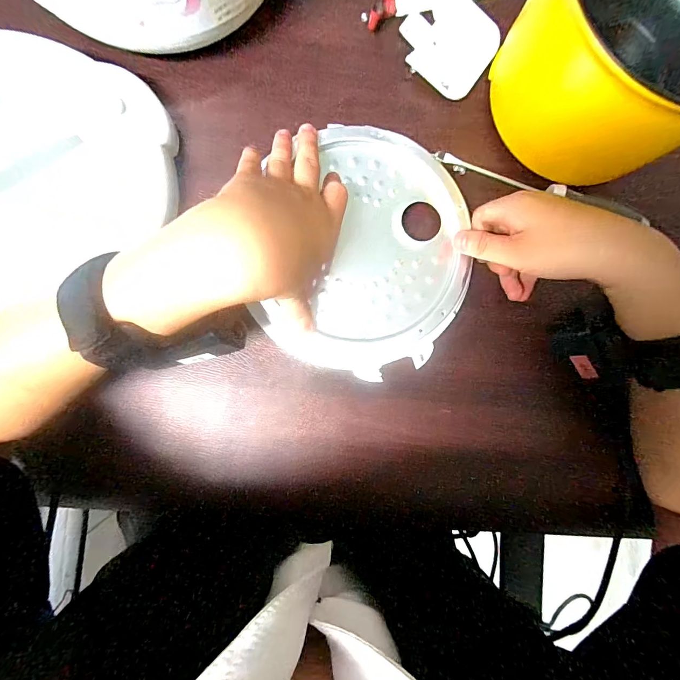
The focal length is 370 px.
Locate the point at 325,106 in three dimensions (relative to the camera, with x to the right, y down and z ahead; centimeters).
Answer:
(-1.2, -20.4, 32.5)

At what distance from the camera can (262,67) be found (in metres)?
0.318

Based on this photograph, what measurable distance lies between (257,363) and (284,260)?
0.443ft

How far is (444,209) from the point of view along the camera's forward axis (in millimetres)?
312

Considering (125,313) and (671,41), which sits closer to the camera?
(125,313)

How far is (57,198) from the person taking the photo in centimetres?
27.9

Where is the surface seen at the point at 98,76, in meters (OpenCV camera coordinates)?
(-0.176, -0.192, 0.274)

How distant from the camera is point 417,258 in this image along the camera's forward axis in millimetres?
312

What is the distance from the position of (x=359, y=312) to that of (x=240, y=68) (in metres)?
0.233

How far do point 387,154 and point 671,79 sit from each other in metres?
0.236

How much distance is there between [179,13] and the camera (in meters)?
0.259

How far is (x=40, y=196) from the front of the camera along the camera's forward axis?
27.6cm

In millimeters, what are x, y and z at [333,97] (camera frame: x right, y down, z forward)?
(-5, -212, 324)

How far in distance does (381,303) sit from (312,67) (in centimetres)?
21.5

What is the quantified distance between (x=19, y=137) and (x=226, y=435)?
0.852 ft

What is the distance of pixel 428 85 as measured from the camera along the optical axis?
12.84 inches

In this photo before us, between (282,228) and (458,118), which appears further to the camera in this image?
(458,118)

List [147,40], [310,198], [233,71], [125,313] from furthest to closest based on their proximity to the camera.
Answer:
[233,71] > [147,40] > [310,198] > [125,313]

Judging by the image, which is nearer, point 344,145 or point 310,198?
point 310,198

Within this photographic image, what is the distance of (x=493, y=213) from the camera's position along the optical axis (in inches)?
11.23

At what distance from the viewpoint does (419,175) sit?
0.313 meters

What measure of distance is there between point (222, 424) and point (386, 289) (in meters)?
0.173

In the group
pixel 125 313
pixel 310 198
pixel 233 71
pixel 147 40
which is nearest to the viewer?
pixel 125 313
